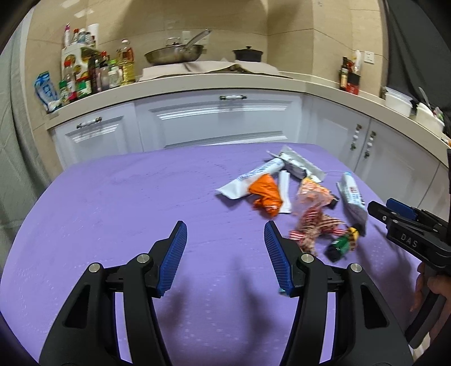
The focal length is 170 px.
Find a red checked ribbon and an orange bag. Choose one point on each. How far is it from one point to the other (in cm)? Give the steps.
Red checked ribbon: at (313, 224), depth ≈ 19.3 cm
Orange bag: at (265, 186), depth ≈ 23.7 cm
Difference across the image ≈ 7.2 cm
Depth difference = 23.7 - 19.3 = 4.4 cm
Distance = √(difference across the image² + depth difference²) = √(7.2² + 4.4²) = 8.4 cm
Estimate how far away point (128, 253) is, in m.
0.181
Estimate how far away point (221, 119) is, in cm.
72.1
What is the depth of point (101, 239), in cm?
19.2
